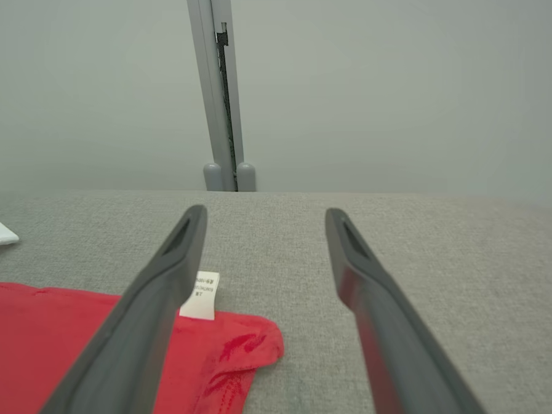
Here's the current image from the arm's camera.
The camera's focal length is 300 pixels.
Prompt: Depth of the garment at pixel <31, 344> from the viewer (centimetres)? Roughly is fine. Leave out the unit.
Response: 19

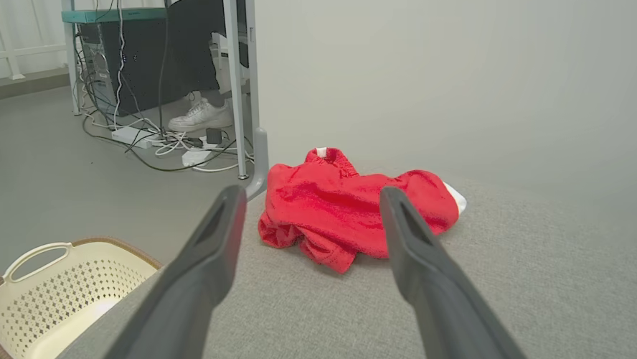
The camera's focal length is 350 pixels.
Prompt: Depth of the garment at pixel <354, 211> from the viewer (centimetres)? Roughly is fine. Leave out the unit.
Response: 33

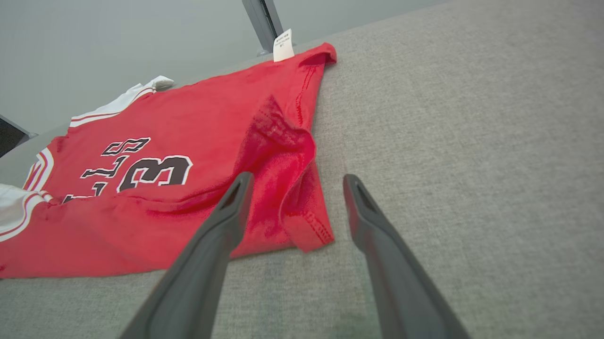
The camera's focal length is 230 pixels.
Prompt: Depth of the jersey at pixel <189, 118> from the viewer (centimetres)? Roughly is fine. Leave out the unit.
Response: 24

